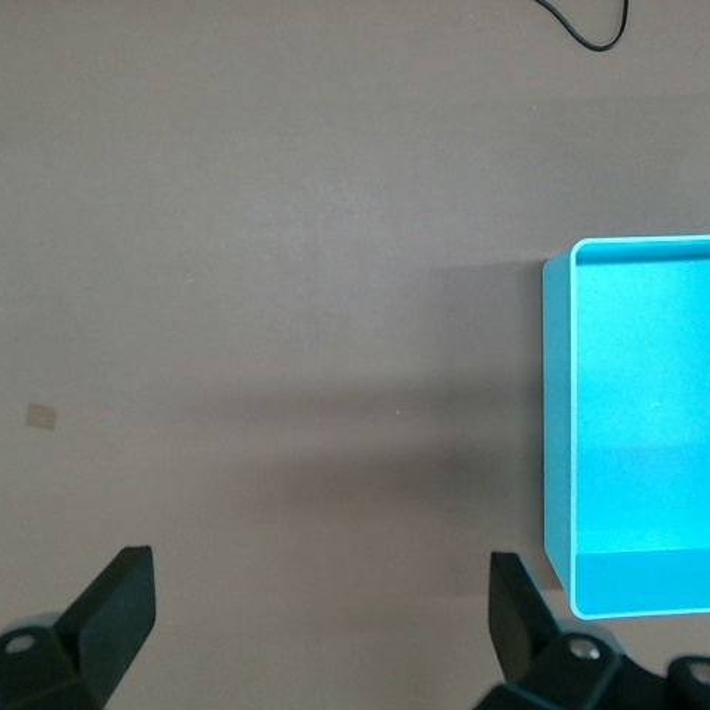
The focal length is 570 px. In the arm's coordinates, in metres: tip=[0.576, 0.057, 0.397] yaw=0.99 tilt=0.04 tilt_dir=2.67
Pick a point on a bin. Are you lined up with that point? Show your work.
Bin: pixel (556, 429)
Spot straight below the gripper: (351, 389)
Error right in the image ≈ 0.183 m
Error up in the image ≈ -0.032 m
Image right, in the arm's axes = (cos(yaw), sin(yaw)) = (cos(0.99), sin(0.99)) = (0.549, 0.836)
Image up, in the arm's axes = (-sin(yaw), cos(yaw)) = (-0.836, 0.549)
Move = error right × image right + error up × image up = 0.183 × (0.549, 0.836) + (-0.032) × (-0.836, 0.549) = (0.127, 0.135) m
Goal = tip + move = (0.576, 0.057) + (0.127, 0.135) = (0.703, 0.192) m
Length of the move = √(0.127² + 0.135²) = 0.185 m
Lined up (within 0.02 m)? 0.185 ≥ 0.02, so no
